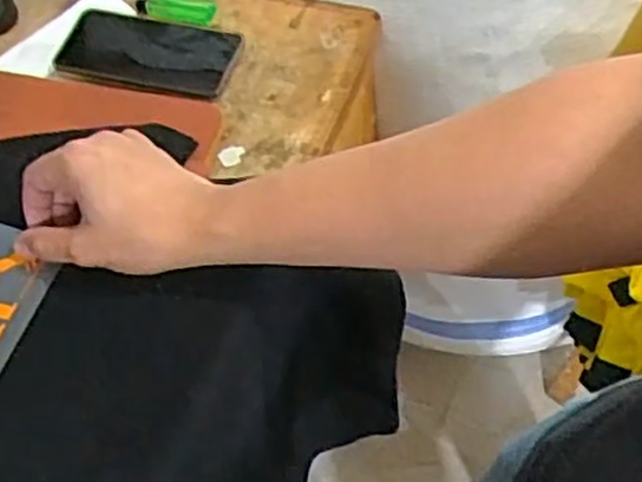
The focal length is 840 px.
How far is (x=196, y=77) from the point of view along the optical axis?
740 millimetres

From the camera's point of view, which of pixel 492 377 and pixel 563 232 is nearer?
pixel 563 232

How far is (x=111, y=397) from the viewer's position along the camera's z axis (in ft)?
1.59

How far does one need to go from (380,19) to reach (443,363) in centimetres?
72.1

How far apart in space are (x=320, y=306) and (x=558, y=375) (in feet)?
2.61

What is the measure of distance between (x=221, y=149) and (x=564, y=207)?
1.325 feet

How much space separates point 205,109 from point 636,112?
45.4cm

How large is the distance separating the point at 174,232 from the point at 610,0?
1.657 feet

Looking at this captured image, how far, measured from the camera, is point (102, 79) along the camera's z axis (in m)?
0.74

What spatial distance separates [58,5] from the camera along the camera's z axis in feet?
2.65

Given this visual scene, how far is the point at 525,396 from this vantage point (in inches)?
53.57

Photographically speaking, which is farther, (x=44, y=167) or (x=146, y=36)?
(x=146, y=36)

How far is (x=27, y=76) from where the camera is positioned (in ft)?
2.47

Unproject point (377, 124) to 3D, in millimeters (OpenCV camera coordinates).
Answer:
(54, -111, 809)

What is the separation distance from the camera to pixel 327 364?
24.97 inches

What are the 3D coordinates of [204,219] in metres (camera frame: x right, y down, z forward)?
(-0.059, -0.011, 0.424)

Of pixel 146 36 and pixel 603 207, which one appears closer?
pixel 603 207

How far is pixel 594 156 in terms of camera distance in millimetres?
327

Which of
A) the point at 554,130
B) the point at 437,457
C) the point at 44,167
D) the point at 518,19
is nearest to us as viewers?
the point at 554,130

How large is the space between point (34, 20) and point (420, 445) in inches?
33.76

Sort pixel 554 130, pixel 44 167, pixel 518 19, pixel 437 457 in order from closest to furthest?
1. pixel 554 130
2. pixel 44 167
3. pixel 518 19
4. pixel 437 457

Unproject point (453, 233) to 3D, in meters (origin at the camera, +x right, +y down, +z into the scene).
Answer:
(0.058, -0.003, 0.365)

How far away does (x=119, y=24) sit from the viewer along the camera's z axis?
78.2cm
